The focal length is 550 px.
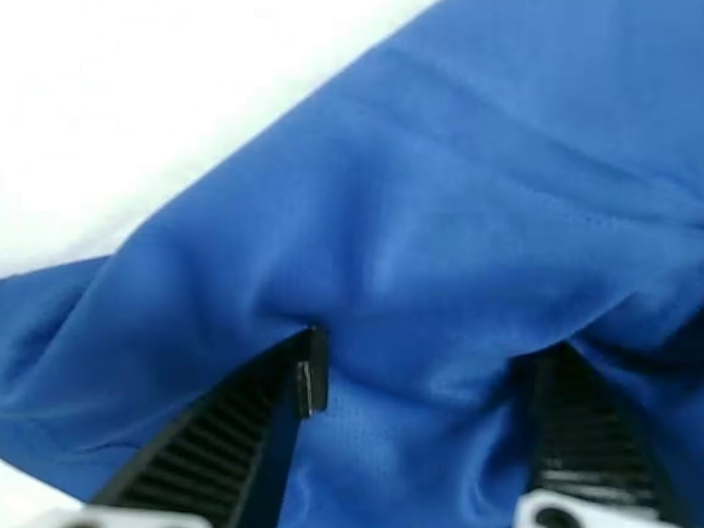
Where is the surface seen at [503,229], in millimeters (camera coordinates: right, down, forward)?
(27, -6, 98)

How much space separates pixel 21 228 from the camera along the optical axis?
4.26 inches

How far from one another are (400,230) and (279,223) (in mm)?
22

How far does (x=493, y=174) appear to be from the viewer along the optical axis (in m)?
0.096

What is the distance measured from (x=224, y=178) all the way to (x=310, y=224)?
0.017 m

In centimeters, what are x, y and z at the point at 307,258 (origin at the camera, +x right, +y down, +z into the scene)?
(-0.8, -0.1, 10.2)

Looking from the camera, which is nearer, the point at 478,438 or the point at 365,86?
the point at 365,86

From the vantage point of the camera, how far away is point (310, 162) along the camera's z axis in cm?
9.3

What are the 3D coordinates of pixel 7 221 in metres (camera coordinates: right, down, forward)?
(-0.068, -0.008, 0.107)

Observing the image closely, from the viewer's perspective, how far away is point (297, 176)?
94mm

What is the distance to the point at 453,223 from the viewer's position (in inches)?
3.84

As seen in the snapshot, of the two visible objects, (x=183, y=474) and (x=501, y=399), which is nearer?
(x=183, y=474)

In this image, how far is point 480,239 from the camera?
3.87 inches

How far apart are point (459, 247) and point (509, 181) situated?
0.046ft

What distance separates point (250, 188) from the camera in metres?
0.094

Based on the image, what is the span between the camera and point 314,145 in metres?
0.092

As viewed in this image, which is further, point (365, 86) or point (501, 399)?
point (501, 399)

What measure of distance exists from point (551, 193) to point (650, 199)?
0.055 ft

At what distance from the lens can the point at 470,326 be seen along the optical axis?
0.354 feet

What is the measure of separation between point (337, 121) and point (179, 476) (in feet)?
0.201
